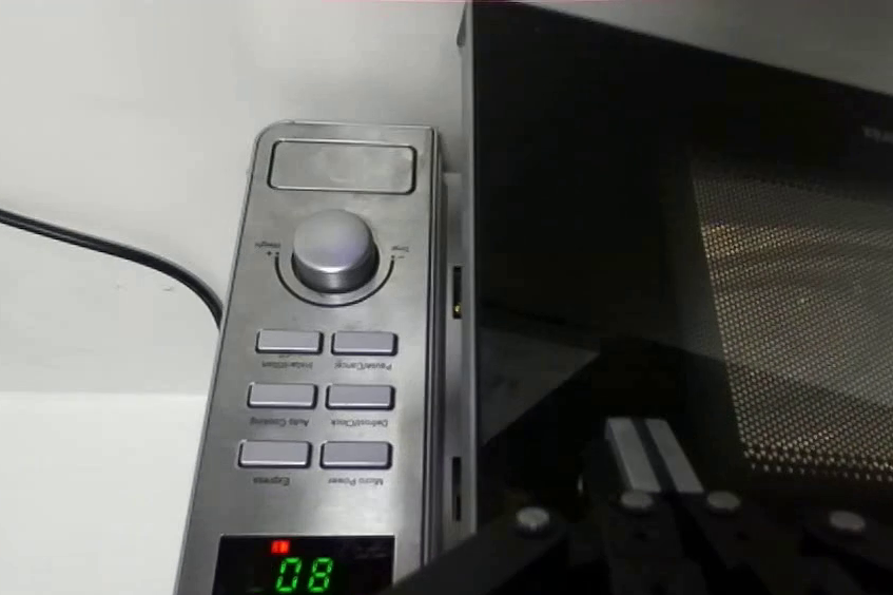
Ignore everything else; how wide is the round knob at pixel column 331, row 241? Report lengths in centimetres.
3.0 cm
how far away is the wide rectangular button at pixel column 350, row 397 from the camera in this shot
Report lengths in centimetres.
25.4 cm
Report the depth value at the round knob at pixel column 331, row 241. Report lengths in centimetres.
27.1 cm
